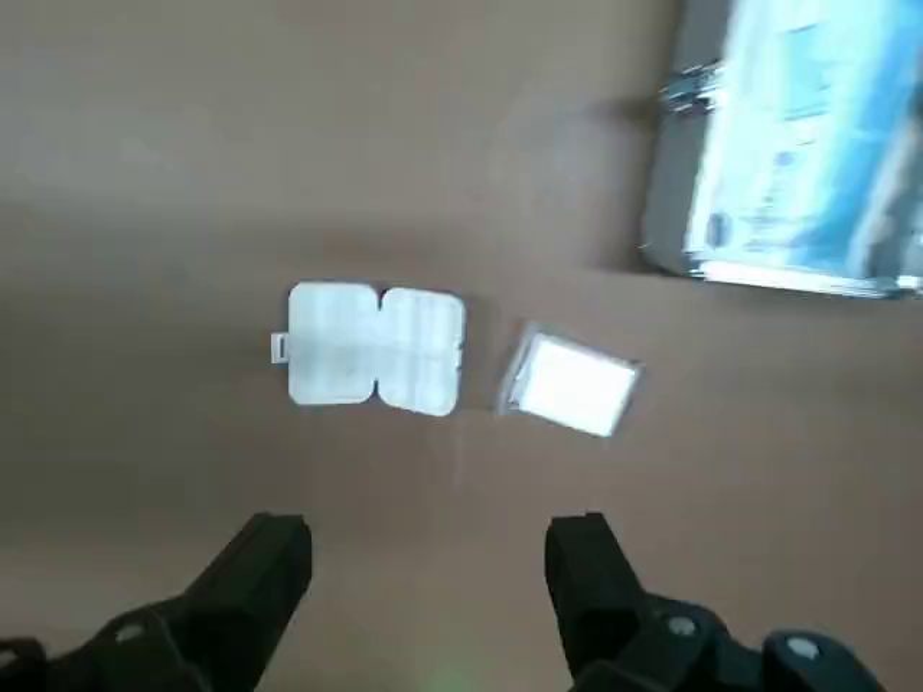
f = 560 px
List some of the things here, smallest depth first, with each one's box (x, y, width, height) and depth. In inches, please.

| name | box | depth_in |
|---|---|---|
| open white plastic case | [643, 0, 280, 297] | 15.6 |
| open white plastic case | [271, 283, 195, 134] | 20.2 |

